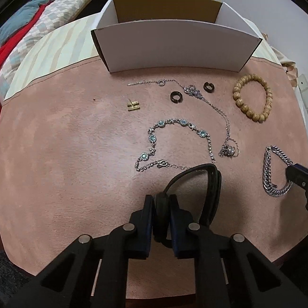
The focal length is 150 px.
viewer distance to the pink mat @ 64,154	141 millimetres
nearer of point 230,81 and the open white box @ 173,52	The open white box @ 173,52
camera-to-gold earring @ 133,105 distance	149 millimetres
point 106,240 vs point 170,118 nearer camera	Point 106,240
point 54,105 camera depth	154 millimetres
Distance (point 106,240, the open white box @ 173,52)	185 millimetres
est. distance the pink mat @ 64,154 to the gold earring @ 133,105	94 millimetres
